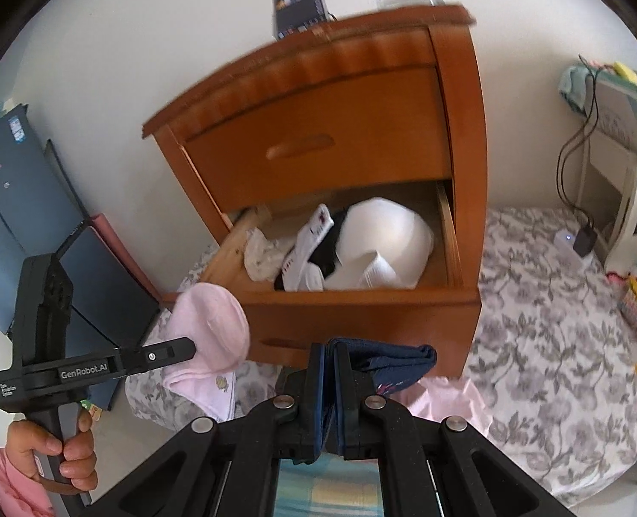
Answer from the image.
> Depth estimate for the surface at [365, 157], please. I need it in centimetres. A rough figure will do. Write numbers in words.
Thirty-one centimetres
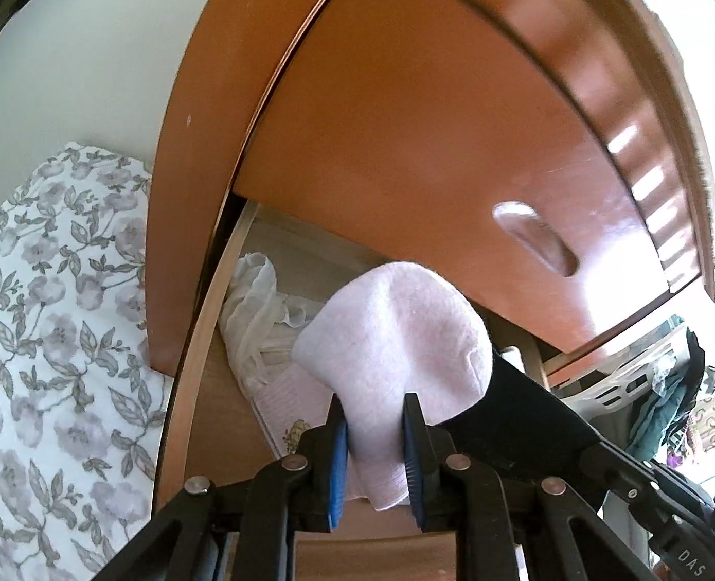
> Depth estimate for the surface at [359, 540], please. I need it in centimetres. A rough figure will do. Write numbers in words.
Seventeen centimetres
